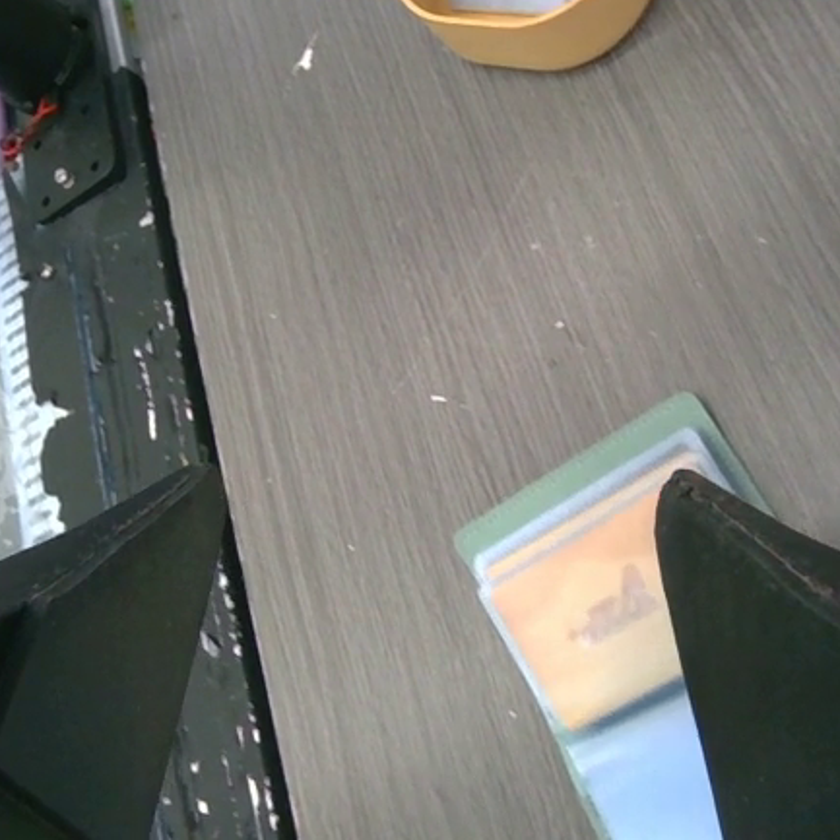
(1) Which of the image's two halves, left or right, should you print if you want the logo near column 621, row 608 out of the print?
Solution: left
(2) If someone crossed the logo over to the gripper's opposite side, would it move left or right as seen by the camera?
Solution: left
